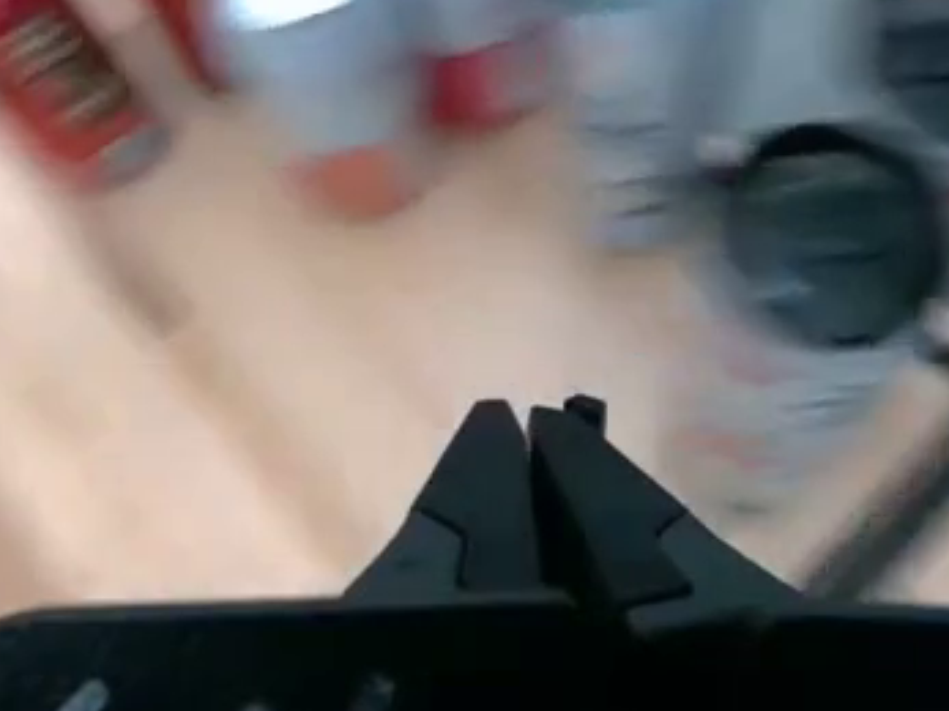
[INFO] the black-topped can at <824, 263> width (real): 4 centimetres
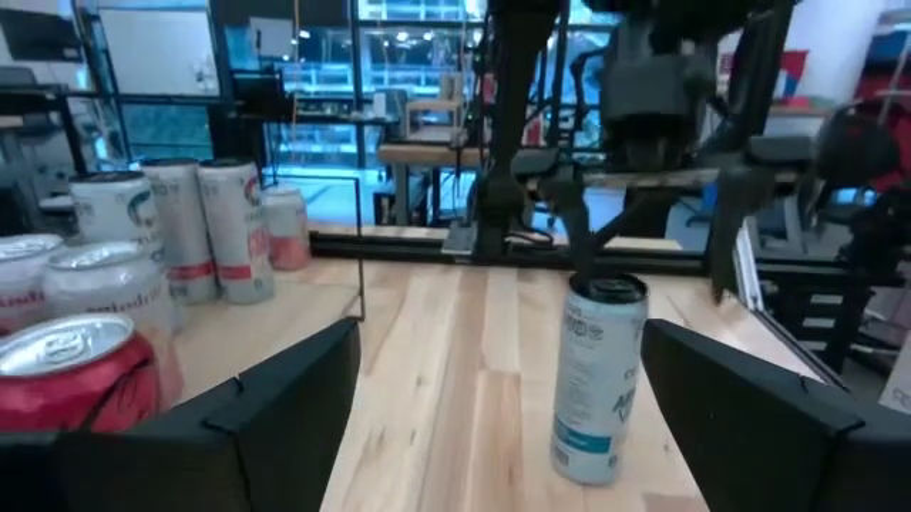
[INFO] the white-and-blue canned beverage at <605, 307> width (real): 5 centimetres
